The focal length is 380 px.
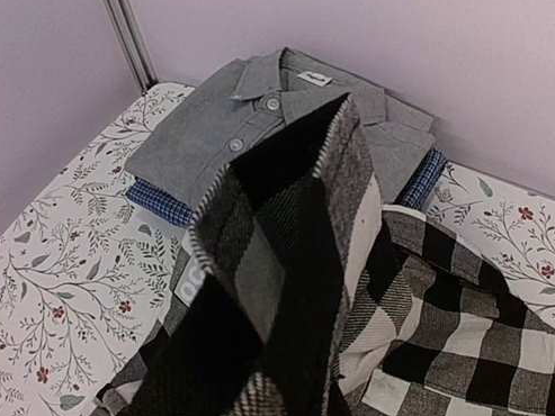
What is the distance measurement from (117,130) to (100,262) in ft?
0.793

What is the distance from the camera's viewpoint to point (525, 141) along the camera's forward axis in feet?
1.188

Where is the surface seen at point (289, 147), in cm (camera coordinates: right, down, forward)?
(0.3, -1.4, 8.9)

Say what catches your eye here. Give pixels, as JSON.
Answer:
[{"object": "raised cloth", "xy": [294, 287]}, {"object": "lifted collar", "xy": [300, 208]}]

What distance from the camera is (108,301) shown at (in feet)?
1.258

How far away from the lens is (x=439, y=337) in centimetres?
28.7

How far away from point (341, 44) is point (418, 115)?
12.3cm

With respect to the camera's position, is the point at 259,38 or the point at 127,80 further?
the point at 127,80

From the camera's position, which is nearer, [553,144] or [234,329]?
[234,329]

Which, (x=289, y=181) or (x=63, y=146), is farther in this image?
(x=63, y=146)

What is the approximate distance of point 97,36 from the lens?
0.550 metres

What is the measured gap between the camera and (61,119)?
55.7cm

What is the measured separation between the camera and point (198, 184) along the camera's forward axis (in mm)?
322

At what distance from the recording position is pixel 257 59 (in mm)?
450

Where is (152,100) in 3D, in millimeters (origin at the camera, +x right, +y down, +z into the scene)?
(-211, -178, 604)

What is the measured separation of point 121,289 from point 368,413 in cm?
28.0

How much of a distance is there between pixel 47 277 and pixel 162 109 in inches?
12.29

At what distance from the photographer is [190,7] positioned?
0.486 meters
